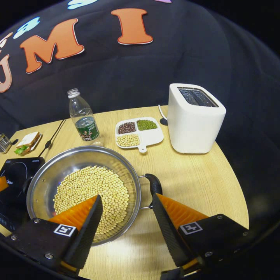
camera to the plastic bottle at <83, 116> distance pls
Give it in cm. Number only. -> 27.6
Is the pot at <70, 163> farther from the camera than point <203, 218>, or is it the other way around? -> pot at <70, 163>
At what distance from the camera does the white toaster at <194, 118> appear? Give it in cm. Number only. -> 24.4
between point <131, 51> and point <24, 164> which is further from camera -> point <131, 51>
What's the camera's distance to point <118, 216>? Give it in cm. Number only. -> 18.4
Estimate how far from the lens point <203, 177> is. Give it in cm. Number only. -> 25.7
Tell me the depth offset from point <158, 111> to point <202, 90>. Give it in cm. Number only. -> -20.7
